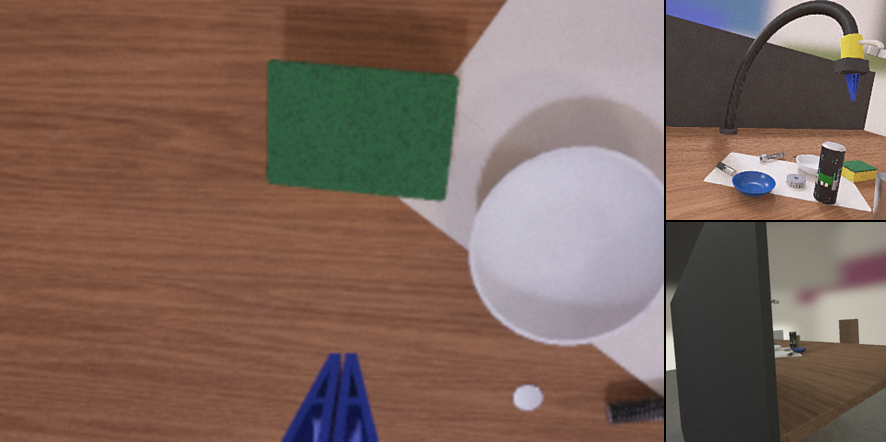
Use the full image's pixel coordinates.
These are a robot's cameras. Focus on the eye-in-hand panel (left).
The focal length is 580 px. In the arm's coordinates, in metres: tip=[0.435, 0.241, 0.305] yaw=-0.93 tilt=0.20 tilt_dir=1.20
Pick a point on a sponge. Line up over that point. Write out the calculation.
Sponge: at (360, 129)
Spot straight below the gripper: (411, 194)
Gap right in the image ≈ -0.026 m
Gap up in the image ≈ 0.042 m
Image right, in the arm's axes = (cos(yaw), sin(yaw)) = (cos(-0.93), sin(-0.93)) = (0.598, -0.802)
Image up, in the arm's axes = (-sin(yaw), cos(yaw)) = (0.802, 0.598)
Move = gap right · image right + gap up · image up = -0.026 · (0.598, -0.802) + 0.042 · (0.802, 0.598) = (0.018, 0.046) m
New position = tip + move = (0.435, 0.241) + (0.018, 0.046) = (0.453, 0.287) m
Length of the move = √(0.018² + 0.046²) = 0.049 m
Lined up already (within 0.02 m)? 0.049 ≥ 0.02, so no
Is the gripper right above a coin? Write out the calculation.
Coin: at (529, 397)
Spot straight below the gripper: (411, 194)
Gap right in the image ≈ 0.087 m
Gap up in the image ≈ -0.139 m
Image right, in the arm's axes = (cos(yaw), sin(yaw)) = (cos(-0.93), sin(-0.93)) = (0.598, -0.802)
Image up, in the arm's axes = (-sin(yaw), cos(yaw)) = (0.802, 0.598)
Move = gap right · image right + gap up · image up = 0.087 · (0.598, -0.802) + (-0.139) · (0.802, 0.598) = (-0.059, -0.153) m
New position = tip + move = (0.435, 0.241) + (-0.059, -0.153) = (0.376, 0.088) m
Length of the move = √((-0.059)² + (-0.153)²) = 0.164 m
Lined up (within 0.02 m)? 0.164 ≥ 0.02, so no
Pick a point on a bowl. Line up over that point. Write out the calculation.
Bowl: at (573, 244)
Spot straight below the gripper: (411, 194)
Gap right in the image ≈ 0.104 m
Gap up in the image ≈ -0.026 m
Image right, in the arm's axes = (cos(yaw), sin(yaw)) = (cos(-0.93), sin(-0.93)) = (0.598, -0.802)
Image up, in the arm's axes = (-sin(yaw), cos(yaw)) = (0.802, 0.598)
Move = gap right · image right + gap up · image up = 0.104 · (0.598, -0.802) + (-0.026) · (0.802, 0.598) = (0.041, -0.099) m
New position = tip + move = (0.435, 0.241) + (0.041, -0.099) = (0.476, 0.142) m
Length of the move = √(0.041² + (-0.099)²) = 0.107 m
Lined up already (within 0.02 m)? 0.107 ≥ 0.02, so no
